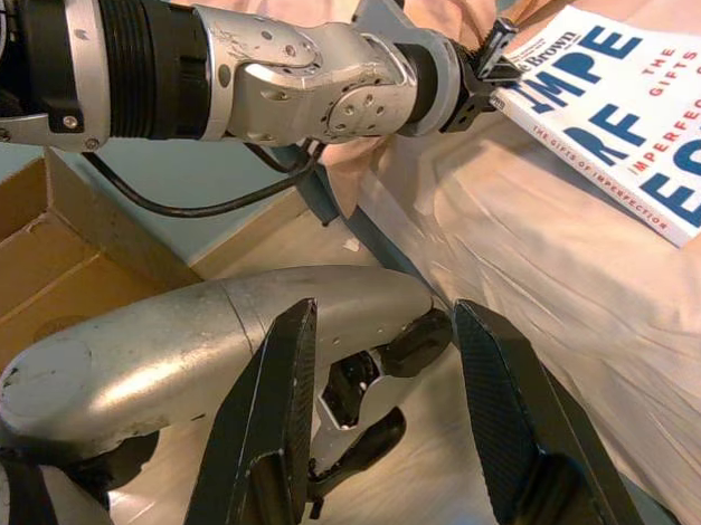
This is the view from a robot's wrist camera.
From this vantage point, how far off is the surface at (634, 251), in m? roughly 0.267 m
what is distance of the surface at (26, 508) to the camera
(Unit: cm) roughly 22.3 cm
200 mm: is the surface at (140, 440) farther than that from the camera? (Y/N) Y
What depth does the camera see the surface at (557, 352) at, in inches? roughly 13.1 in
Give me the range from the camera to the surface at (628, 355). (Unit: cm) roughly 26.6 cm
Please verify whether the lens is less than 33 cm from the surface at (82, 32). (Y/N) Y
